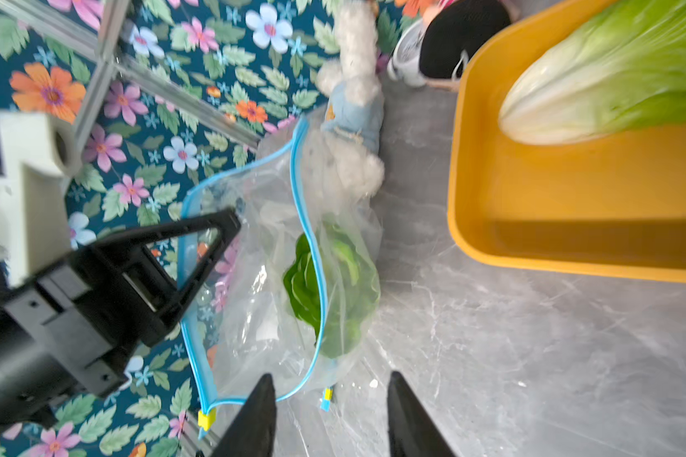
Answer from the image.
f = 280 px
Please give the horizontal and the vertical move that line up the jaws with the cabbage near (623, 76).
The alignment correction needed for the cabbage in the tool frame is 228 mm right and 91 mm up.

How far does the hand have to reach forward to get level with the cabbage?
The forward offset of the cabbage from the gripper's fingertips along the gripper's axis is 178 mm.

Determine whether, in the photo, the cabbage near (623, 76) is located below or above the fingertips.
The cabbage near (623, 76) appears above the fingertips in the photo.

